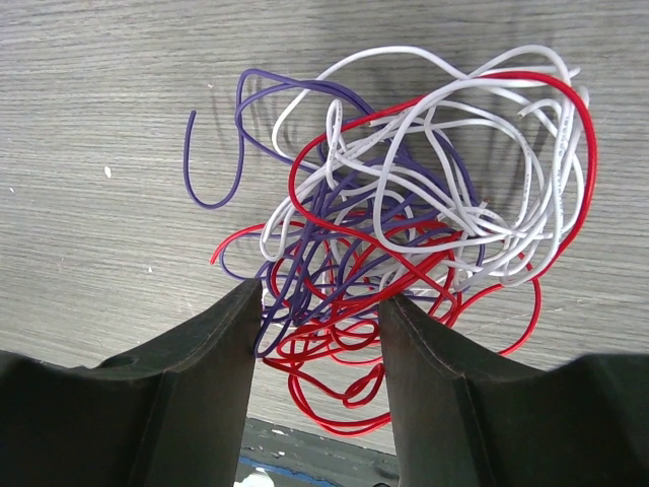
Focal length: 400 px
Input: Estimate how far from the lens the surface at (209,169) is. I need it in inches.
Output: 7.2 in.
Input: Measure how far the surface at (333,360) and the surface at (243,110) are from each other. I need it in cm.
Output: 14.4 cm.
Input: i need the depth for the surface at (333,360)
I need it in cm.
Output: 22.9 cm.
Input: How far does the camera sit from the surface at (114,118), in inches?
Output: 7.2 in.
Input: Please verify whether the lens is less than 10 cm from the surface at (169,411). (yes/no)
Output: Yes.
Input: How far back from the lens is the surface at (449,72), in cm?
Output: 12.6 cm.
